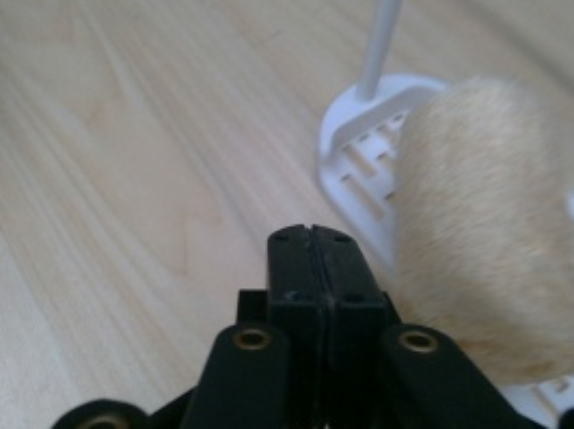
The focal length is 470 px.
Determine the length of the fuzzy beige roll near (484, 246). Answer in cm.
8.6 cm.
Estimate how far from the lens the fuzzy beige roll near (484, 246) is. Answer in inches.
4.9 in.
